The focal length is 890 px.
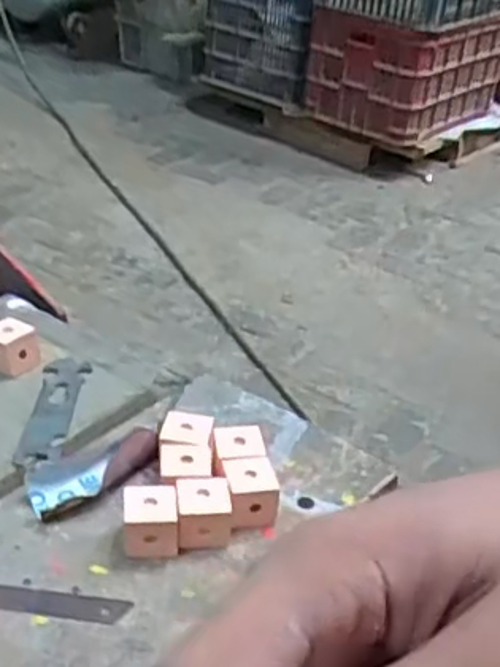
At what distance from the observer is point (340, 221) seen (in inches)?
108.61

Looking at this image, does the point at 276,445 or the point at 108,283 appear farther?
the point at 108,283

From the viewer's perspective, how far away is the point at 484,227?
2.812m

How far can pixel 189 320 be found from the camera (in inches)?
81.85

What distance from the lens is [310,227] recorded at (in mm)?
2689

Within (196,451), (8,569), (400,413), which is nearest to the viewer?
(8,569)

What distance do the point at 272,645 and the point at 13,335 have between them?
22.15 inches

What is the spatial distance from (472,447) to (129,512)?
4.512ft

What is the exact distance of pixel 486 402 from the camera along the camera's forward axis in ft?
6.323

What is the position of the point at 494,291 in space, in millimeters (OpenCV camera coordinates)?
(653, -105, 2427)

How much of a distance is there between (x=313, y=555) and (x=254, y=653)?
0.080 ft

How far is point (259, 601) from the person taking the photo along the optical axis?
16.0 centimetres

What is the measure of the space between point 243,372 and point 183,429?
4.408ft

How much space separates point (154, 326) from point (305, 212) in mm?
927

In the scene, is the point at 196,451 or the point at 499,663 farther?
the point at 196,451

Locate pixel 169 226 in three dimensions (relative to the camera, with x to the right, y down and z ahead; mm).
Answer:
(-224, -287, 2552)

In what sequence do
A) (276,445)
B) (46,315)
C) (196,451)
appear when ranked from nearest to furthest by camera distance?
(196,451) → (276,445) → (46,315)

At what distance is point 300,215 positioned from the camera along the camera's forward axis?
277.1 cm

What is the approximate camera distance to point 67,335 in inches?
29.66

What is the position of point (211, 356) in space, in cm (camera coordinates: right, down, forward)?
(-8.4, 5.4, 197.9)

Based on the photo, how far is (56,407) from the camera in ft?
2.095

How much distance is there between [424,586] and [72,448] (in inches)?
18.33

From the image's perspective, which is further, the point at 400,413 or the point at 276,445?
the point at 400,413
